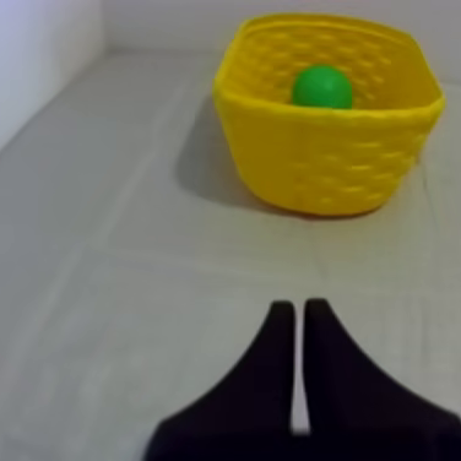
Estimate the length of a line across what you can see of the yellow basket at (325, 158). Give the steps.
True size ≈ 17.3 cm
Opposite edges: (215, 96), (428, 132)
Apparent size = √((428 - 215)² + (132 - 96)²) = 216 px
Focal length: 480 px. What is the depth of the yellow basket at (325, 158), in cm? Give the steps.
Depth = focal length × true size / apparent size = 480 × 17.3 / 216 = 38.4 cm
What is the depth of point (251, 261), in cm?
39.6
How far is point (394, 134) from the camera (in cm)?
35.4
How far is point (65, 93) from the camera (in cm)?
60.0
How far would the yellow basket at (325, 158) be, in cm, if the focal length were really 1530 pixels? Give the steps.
Depth = focal length × true size / apparent size = 1530 × 17.3 / 216 = 122.5 cm
